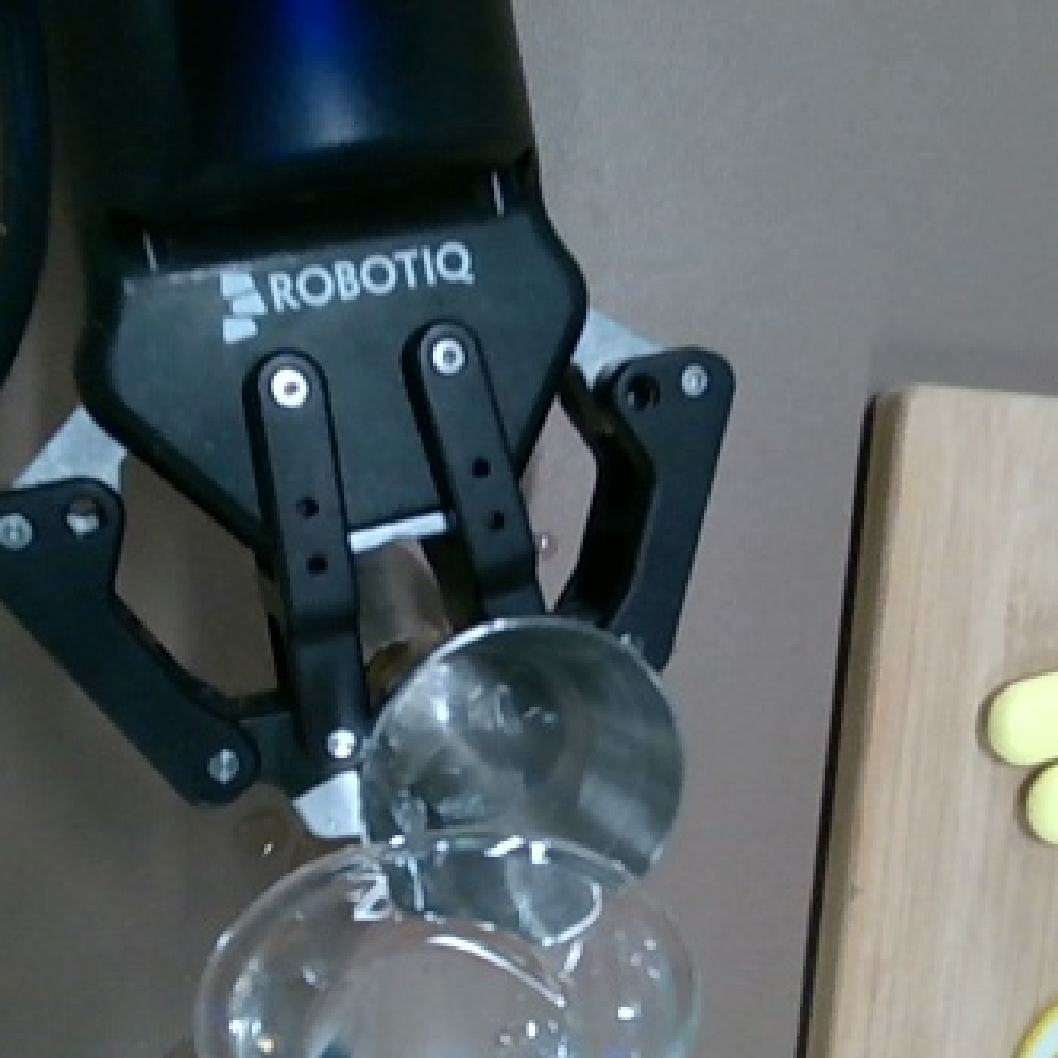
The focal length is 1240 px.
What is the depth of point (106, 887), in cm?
29.1
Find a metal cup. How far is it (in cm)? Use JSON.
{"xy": [533, 728], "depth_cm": 18.3}
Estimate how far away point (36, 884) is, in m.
0.29
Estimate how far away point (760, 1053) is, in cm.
33.5
